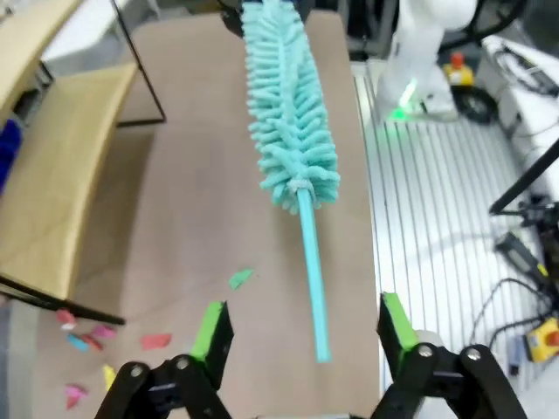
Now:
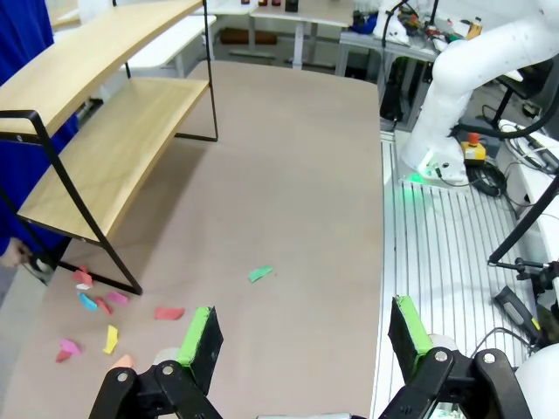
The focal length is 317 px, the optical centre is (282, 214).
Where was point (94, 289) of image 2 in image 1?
[79, 327]
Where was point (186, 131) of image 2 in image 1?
[128, 118]
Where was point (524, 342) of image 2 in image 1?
[532, 290]
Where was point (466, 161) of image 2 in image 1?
[452, 87]
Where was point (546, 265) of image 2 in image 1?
[549, 206]
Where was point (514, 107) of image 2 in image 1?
[489, 11]
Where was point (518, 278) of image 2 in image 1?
[521, 224]
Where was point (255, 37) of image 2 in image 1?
out of view
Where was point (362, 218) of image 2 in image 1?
[345, 188]
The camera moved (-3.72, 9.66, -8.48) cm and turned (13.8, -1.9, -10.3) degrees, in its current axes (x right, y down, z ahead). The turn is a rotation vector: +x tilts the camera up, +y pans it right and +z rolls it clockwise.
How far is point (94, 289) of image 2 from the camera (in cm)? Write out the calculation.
Same point in image 1: (79, 327)
Lens distortion: too large to triangulate
Depth ≈ 48.6 cm
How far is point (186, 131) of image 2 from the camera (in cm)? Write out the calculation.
Same point in image 1: (128, 118)
Lens distortion: too large to triangulate
Depth ≈ 75.5 cm
